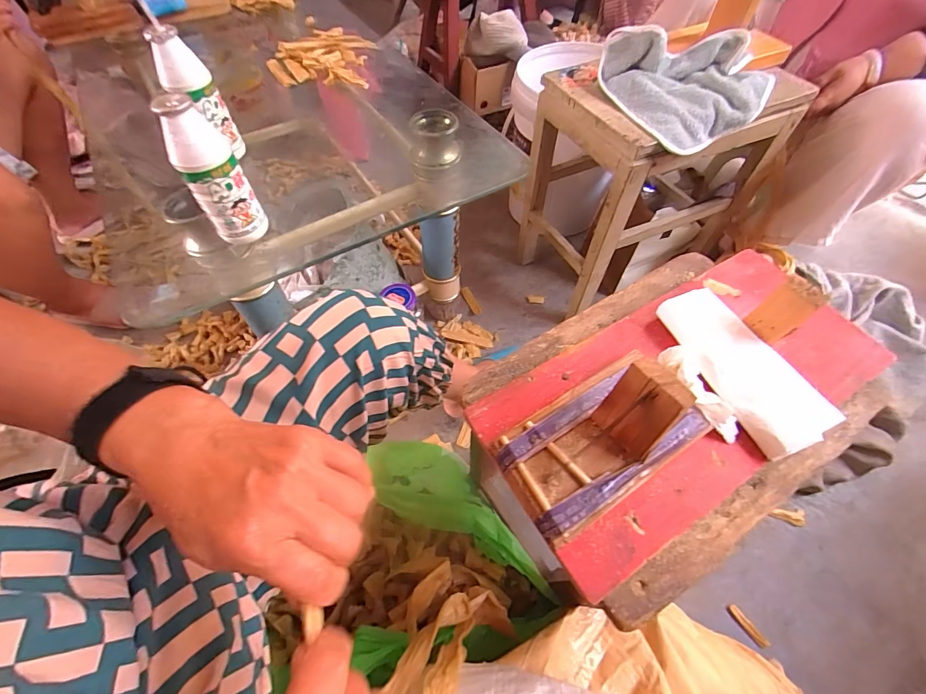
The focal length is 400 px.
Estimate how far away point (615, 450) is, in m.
0.254
